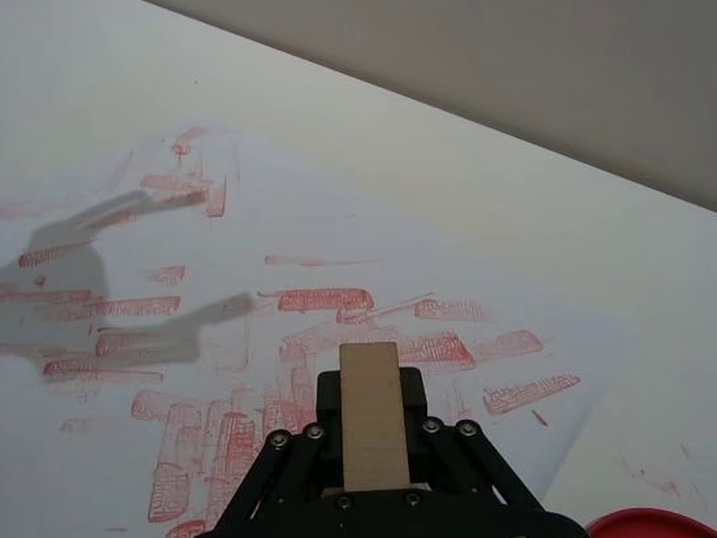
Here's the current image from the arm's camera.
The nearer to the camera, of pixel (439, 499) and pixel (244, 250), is pixel (439, 499).
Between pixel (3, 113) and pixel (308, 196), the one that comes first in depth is pixel (308, 196).
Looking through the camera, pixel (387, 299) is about 0.24 m away.
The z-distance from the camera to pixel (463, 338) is 0.22 m.
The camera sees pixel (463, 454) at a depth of 0.14 m.
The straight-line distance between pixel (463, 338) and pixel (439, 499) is 0.12 m.
